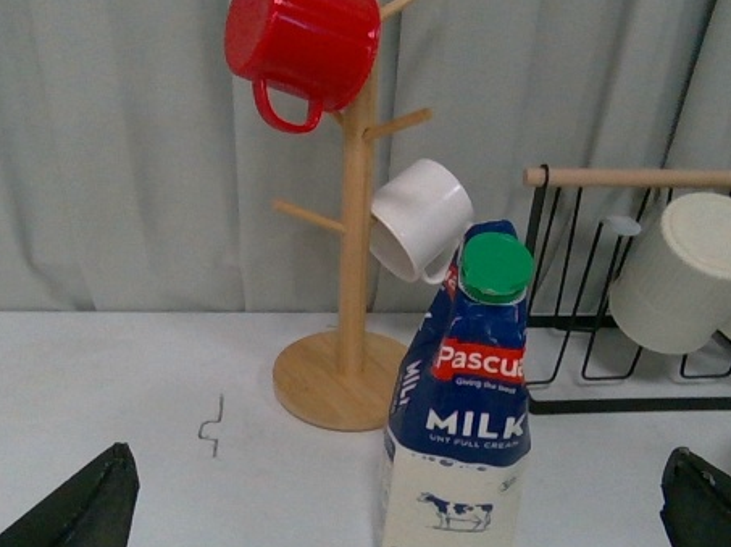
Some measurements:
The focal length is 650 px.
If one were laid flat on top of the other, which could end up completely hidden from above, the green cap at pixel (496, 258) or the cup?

The green cap

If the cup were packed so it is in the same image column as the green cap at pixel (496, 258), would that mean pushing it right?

Yes

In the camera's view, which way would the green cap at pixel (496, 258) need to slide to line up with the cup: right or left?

Left

